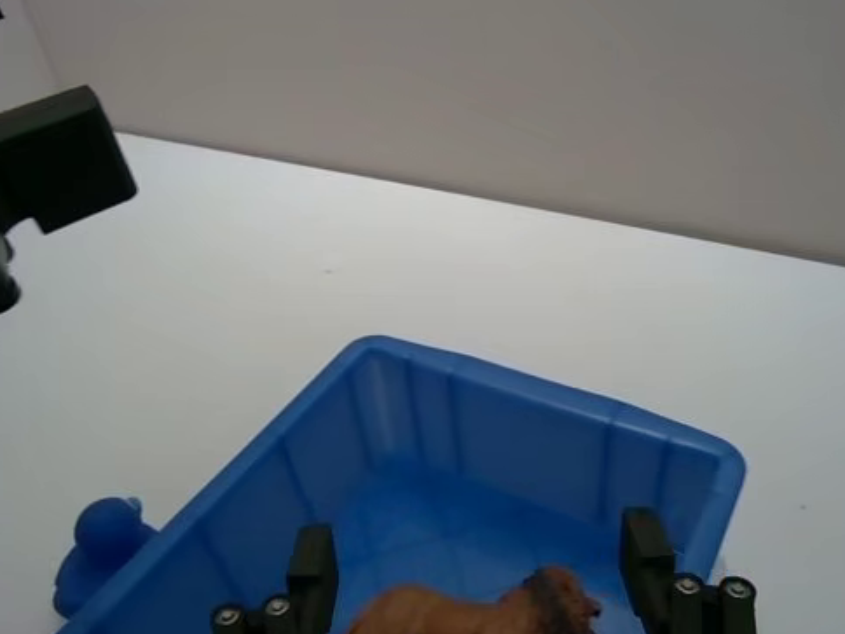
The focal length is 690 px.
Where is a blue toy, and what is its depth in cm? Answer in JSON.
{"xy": [100, 544], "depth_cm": 28.8}
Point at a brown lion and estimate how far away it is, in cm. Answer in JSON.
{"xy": [470, 631], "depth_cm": 25.1}
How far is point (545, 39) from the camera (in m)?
0.463
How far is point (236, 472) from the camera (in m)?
0.268
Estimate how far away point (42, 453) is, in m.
0.392
